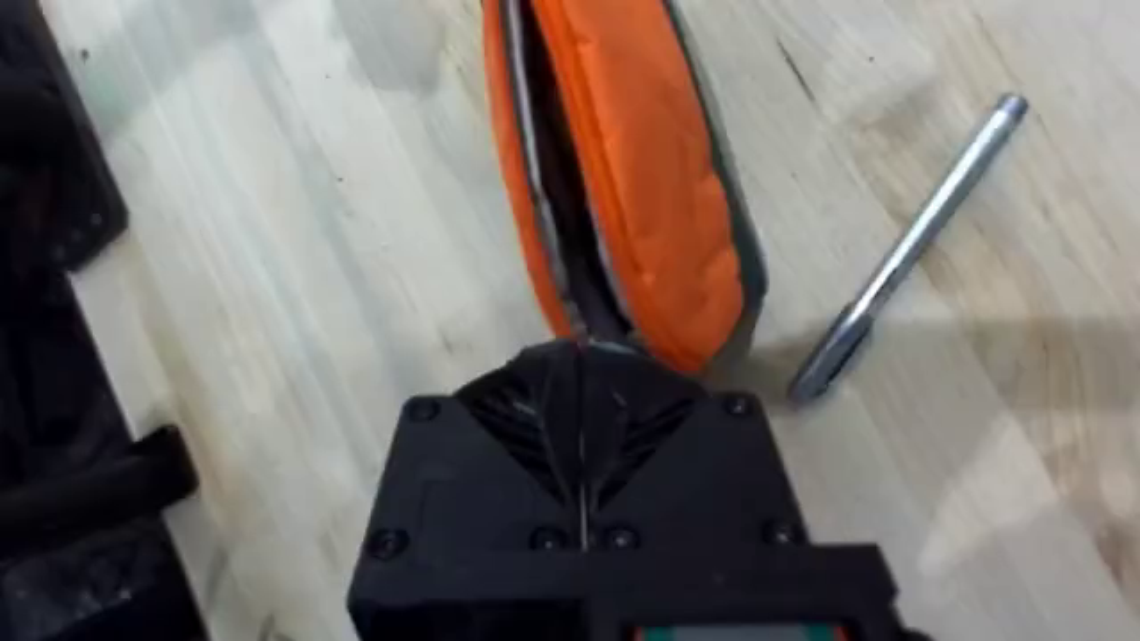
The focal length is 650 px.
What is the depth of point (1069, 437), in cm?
24.7
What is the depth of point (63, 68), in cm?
43.8
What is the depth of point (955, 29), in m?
0.258
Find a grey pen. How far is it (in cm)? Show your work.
Position in the image: (909, 250)
Edges: (798, 403), (1018, 96)
Size in the image = sqrt((1018 - 798)**2 + (403 - 96)**2) = 378 px
True size ~ 14.3 cm
Distance = focal length * true size / size in the image = 650 * 14.3 / 378 = 24.6 cm
